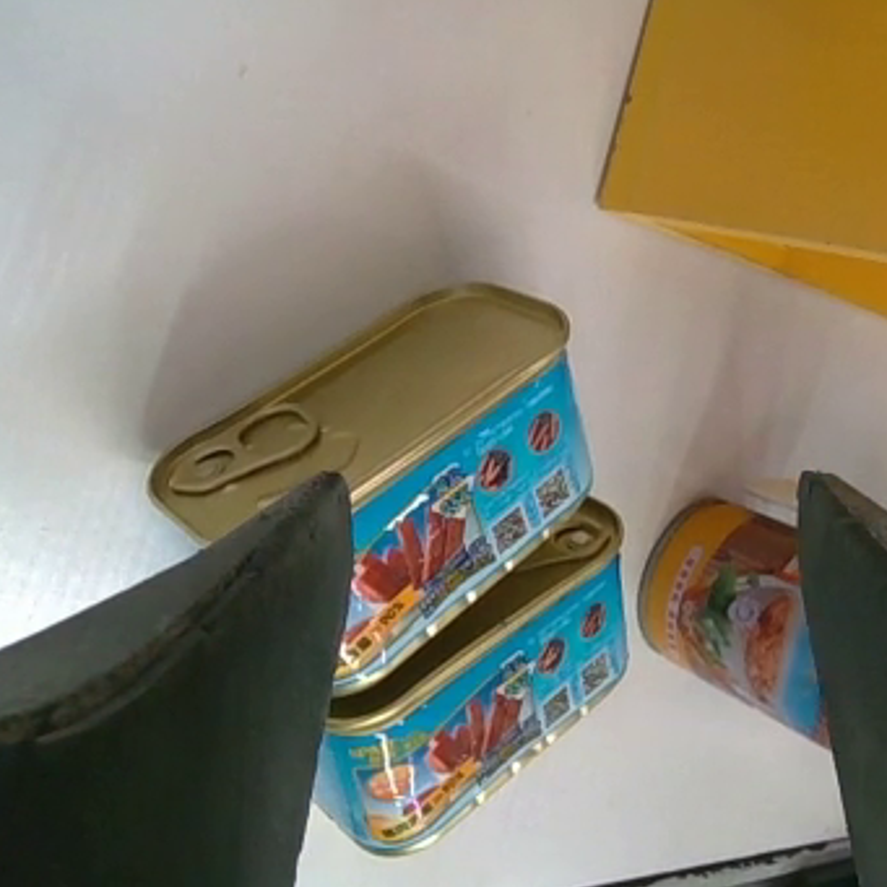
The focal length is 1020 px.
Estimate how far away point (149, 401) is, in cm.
22.8
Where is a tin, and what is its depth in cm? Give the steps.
Pixel: (414, 750)
Opposite edges: (329, 813), (620, 585)
Size in pixels = √((620 − 329)² + (813 − 585)²) = 370 px
Actual size ≈ 9.4 cm
Distance = focal length × actual size / size in pixels = 1020 × 9.4 / 370 = 25.9 cm
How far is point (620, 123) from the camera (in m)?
0.311
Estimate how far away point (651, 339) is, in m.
0.345
